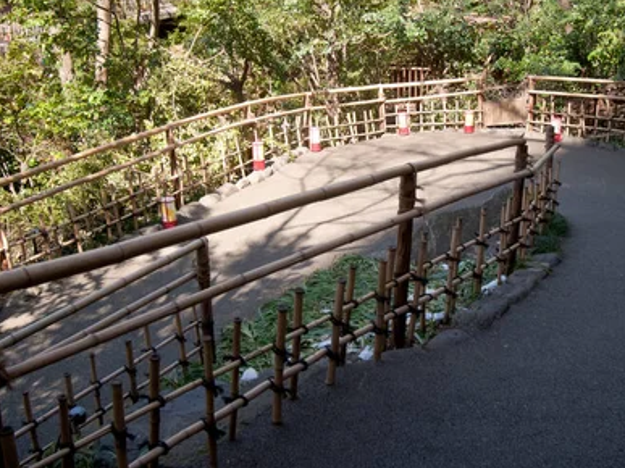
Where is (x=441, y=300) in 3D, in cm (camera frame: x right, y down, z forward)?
(93, 48, 505)

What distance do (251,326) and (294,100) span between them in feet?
32.5

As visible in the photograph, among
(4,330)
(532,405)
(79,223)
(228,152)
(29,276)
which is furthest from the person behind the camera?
(228,152)

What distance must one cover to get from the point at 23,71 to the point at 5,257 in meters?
4.73

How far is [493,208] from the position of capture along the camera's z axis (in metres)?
7.11

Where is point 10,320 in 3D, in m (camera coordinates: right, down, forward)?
(-2.80, 0.80, 6.85)

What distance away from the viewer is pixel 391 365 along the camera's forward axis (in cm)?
357

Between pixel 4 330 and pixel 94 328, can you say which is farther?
pixel 4 330

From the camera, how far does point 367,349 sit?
422 centimetres

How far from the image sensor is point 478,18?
15813 millimetres

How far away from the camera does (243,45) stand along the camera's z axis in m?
13.2

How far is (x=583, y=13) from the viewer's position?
45.9 ft

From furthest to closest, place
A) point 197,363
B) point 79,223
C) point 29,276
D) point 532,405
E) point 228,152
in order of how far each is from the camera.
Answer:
point 228,152, point 79,223, point 197,363, point 532,405, point 29,276

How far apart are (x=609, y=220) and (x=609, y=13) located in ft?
26.2

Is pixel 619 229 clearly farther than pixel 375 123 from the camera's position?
No

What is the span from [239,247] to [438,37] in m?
9.62

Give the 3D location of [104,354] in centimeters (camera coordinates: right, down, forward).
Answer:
(-166, 96, 584)

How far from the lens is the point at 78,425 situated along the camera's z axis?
12.5 ft

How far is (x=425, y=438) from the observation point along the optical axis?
3.02 metres

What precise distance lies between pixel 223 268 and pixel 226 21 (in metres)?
6.38

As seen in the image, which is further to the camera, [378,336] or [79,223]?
[79,223]

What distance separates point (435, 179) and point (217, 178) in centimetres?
321

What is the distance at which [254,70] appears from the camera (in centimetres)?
1504
